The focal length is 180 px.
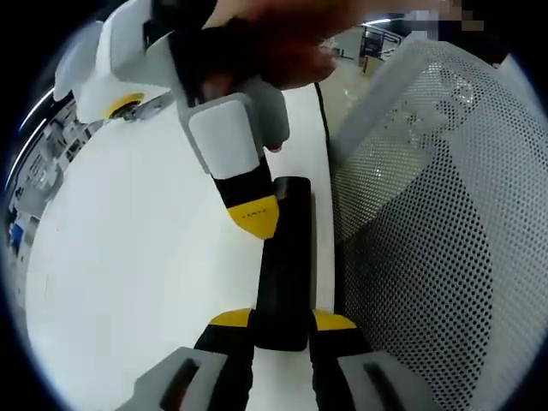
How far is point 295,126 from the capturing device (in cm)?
25.5

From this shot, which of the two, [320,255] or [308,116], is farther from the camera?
[308,116]

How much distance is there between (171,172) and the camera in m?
0.211

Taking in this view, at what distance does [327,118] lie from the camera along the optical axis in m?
0.267

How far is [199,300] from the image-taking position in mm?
128

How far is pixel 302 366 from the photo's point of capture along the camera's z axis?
10.1 centimetres

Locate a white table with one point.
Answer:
(128, 257)

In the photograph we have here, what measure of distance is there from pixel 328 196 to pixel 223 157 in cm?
13.5

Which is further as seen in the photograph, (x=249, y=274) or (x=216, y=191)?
(x=216, y=191)

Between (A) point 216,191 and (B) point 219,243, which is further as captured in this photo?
(A) point 216,191

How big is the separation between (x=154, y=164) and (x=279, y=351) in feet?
0.976

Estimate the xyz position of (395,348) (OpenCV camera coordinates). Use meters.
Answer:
(0.087, 0.101, 0.094)

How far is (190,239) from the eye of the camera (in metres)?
0.158

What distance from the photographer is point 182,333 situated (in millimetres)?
111

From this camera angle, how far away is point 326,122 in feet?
0.864

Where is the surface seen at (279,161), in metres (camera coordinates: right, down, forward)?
(-0.005, -0.070, 0.209)

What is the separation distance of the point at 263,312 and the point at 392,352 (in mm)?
111

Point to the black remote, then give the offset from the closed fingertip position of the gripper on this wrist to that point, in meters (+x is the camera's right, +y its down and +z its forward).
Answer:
(284, 261), offset (0.003, -0.021, 0.001)

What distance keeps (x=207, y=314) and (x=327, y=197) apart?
15.5 centimetres
